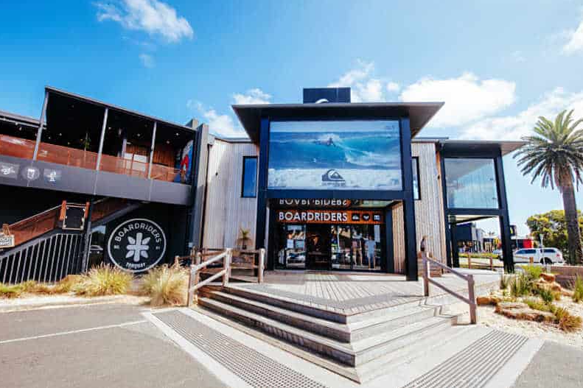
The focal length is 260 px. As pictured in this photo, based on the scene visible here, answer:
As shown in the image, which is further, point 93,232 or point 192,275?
point 93,232

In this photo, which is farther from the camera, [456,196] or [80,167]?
[456,196]

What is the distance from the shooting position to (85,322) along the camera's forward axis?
18.6 ft

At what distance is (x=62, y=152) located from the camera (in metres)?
10.1

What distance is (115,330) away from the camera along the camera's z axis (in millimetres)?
5154

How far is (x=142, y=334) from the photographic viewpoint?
491cm

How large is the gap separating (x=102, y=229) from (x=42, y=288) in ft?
14.6

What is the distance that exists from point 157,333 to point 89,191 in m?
8.05

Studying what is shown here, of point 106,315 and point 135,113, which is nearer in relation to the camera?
point 106,315

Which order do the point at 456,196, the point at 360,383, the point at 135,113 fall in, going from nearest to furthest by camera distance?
the point at 360,383, the point at 135,113, the point at 456,196

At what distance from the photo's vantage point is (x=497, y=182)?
14.1 m

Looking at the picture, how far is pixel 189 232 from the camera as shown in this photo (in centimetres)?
1268

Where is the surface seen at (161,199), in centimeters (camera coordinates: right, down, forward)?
(-584, 23, 1196)

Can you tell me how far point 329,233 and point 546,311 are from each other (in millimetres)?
7950

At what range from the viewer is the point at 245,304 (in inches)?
241

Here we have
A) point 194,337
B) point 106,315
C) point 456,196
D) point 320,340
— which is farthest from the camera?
point 456,196

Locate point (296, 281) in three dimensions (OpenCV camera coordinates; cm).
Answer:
(18, 283, 854)

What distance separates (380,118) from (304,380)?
375 inches

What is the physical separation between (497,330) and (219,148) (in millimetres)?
12864

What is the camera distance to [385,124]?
34.1ft

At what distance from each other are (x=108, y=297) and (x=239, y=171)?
7.88 meters

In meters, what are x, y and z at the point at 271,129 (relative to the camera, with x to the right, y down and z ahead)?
(-0.79, -2.60, 10.74)

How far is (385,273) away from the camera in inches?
475
